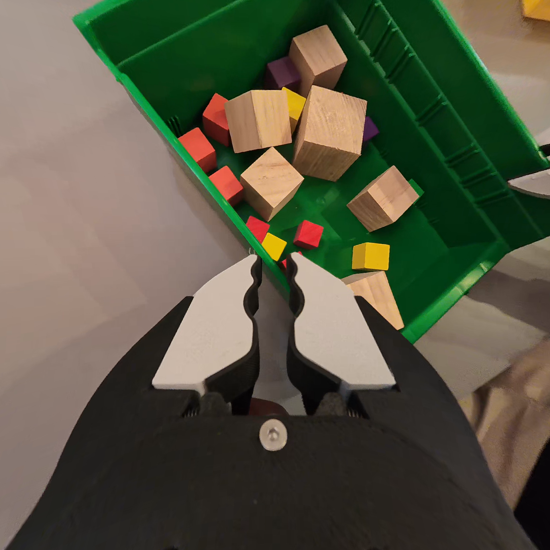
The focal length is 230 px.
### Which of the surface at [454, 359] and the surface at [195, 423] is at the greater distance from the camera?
The surface at [454, 359].

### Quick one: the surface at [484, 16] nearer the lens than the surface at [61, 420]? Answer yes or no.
No.

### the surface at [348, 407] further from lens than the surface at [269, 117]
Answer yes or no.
No.

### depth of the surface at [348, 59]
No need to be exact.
About 0.22m.

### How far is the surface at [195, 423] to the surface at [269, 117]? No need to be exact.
About 0.21m.

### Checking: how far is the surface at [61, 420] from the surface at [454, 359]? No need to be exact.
About 0.39m.

